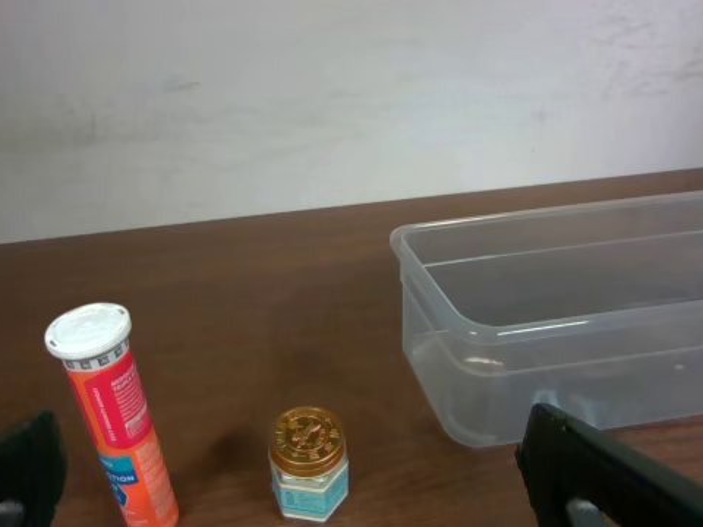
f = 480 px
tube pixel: column 113, row 417
